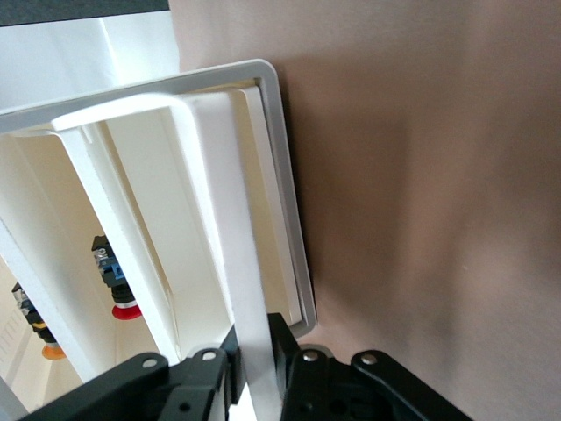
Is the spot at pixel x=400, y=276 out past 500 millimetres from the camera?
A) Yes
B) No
B
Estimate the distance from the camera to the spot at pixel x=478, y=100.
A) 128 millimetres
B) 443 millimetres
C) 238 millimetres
A
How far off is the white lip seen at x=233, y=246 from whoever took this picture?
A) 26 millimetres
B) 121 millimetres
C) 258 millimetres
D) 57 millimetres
B
